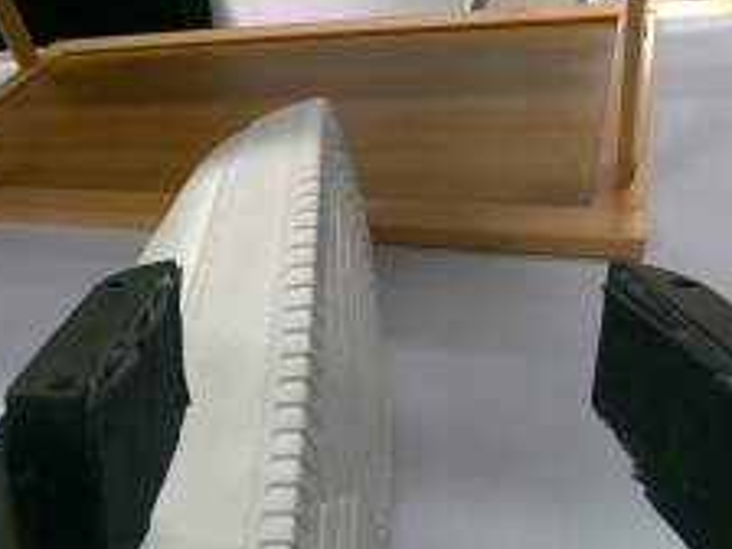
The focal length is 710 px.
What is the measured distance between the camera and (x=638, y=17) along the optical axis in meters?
0.26

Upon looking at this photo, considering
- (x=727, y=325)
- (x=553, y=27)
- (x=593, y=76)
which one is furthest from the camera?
(x=553, y=27)

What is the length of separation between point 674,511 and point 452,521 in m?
0.14

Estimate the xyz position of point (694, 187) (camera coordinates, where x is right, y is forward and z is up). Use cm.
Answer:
(13.8, 30.6, 3.7)

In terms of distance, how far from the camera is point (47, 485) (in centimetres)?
6.8

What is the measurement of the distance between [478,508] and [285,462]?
4.20 inches

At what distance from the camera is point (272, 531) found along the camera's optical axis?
0.12 meters

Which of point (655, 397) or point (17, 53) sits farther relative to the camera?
point (17, 53)

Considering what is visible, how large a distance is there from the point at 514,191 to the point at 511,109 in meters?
0.07

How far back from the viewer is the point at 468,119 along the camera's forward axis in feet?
1.22

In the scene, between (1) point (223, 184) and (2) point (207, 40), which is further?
(2) point (207, 40)

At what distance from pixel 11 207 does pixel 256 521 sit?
331 mm

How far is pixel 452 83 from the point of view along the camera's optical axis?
1.325 feet

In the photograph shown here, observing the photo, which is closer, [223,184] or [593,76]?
[223,184]

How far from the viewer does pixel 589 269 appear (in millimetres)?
282

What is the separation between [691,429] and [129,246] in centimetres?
31.1

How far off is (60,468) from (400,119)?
33.8 centimetres

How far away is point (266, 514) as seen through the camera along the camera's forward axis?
0.12 m

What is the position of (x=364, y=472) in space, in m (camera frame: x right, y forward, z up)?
(-0.001, 0.172, -0.048)

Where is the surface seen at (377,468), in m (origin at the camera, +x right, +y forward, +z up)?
(0.003, 0.191, -0.052)

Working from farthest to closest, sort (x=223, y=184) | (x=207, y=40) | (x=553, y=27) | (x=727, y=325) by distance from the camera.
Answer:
1. (x=207, y=40)
2. (x=553, y=27)
3. (x=223, y=184)
4. (x=727, y=325)

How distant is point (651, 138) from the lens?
0.34m

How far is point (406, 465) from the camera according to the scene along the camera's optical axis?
0.23m
